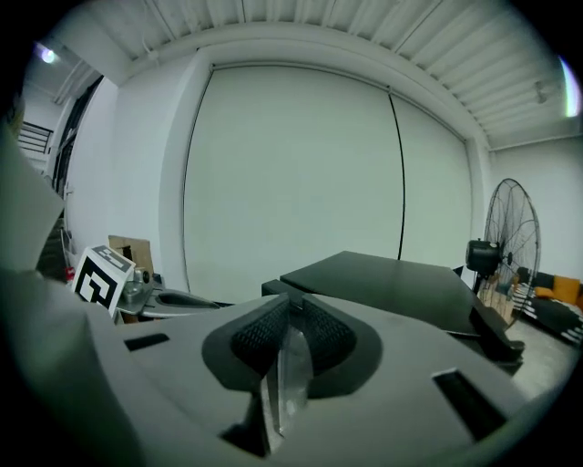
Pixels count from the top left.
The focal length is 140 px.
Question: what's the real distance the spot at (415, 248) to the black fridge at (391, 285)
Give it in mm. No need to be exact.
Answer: around 1263 millimetres

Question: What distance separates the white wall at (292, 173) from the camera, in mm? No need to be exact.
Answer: around 900 millimetres

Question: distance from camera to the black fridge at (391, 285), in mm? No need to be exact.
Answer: around 232 millimetres

